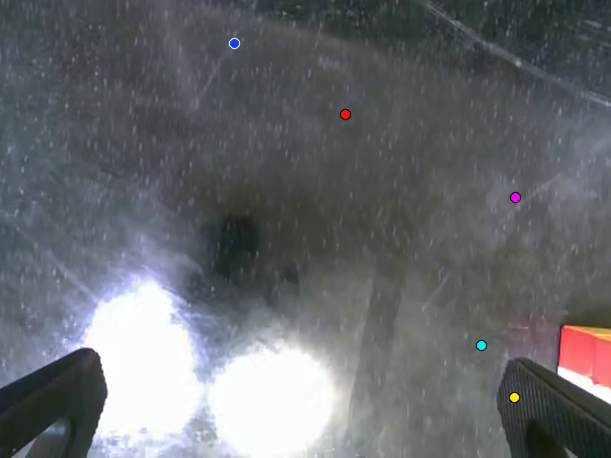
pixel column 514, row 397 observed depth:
9 cm
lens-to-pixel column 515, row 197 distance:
25 cm
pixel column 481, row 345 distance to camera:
24 cm
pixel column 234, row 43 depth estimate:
22 cm
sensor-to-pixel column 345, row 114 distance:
23 cm
